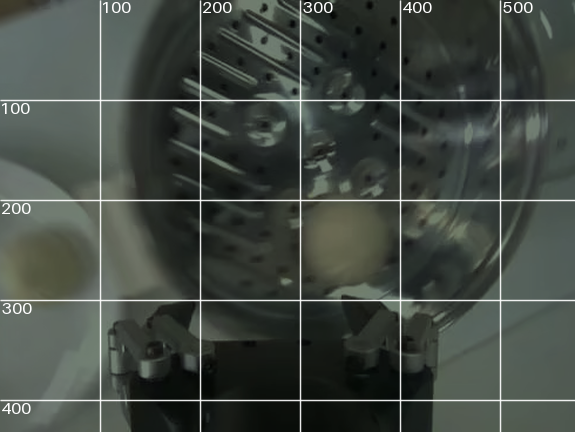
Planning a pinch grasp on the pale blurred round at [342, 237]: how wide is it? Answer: 7.0 cm
